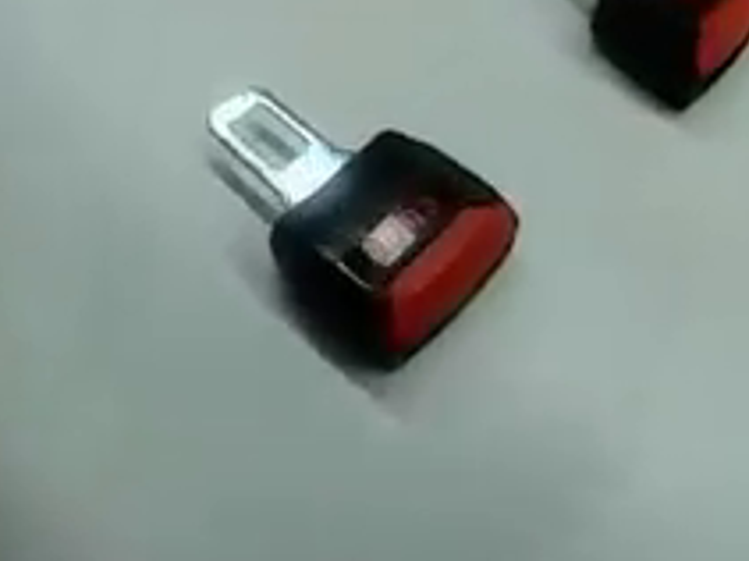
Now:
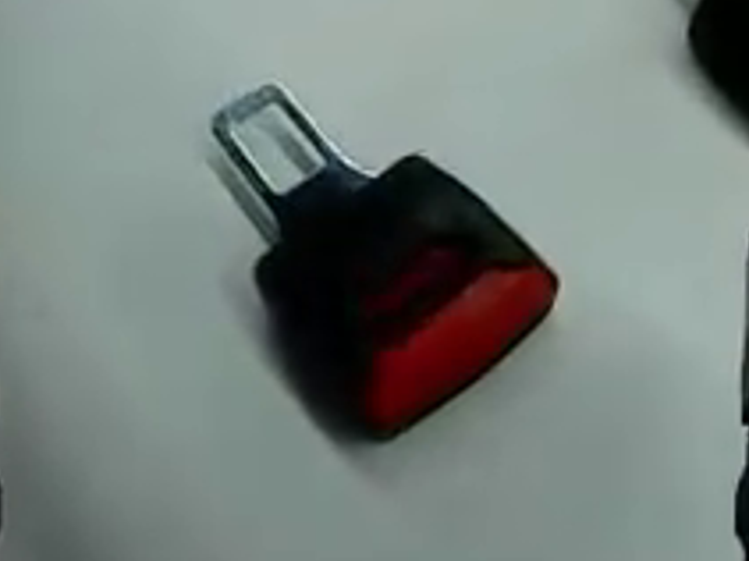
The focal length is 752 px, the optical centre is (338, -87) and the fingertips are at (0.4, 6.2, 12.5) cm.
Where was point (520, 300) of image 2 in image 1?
[491, 236]
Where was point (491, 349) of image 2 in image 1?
[472, 280]
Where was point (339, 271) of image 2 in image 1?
[336, 230]
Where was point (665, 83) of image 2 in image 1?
[571, 67]
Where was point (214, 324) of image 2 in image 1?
[224, 287]
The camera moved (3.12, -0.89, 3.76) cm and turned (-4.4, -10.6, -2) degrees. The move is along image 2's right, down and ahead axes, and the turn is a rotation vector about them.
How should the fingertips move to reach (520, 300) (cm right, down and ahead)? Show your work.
Same point in image 1: (491, 236)
Lens distortion: too large to triangulate
Depth by eye ≈ 13.1 cm
Right of the camera ≈ 3.6 cm
Down from the camera ≈ 7.6 cm
From the fingertips = (right, down, depth) − fingertips = (3.6, 7.6, 13.1) − (0.4, 6.2, 12.5) = (3.2, 1.4, 0.6) cm
Between the fingers? maybe
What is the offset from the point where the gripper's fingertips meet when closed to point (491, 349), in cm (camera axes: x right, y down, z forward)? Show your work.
Same point in image 1: (472, 280)
Lens distortion: too large to triangulate
Depth by eye ≈ 13.1 cm
Right of the camera ≈ 3.1 cm
Down from the camera ≈ 8.8 cm
From the fingertips = (right, down, depth) − fingertips = (3.1, 8.8, 13.1) − (0.4, 6.2, 12.5) = (2.7, 2.6, 0.6) cm
Between the fingers? no
